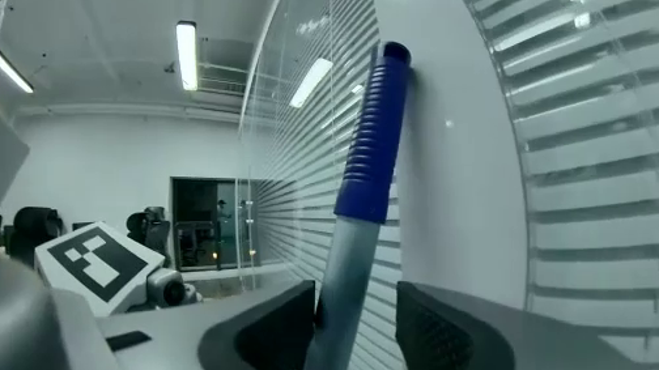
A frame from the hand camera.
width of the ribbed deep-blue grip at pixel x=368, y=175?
25 mm
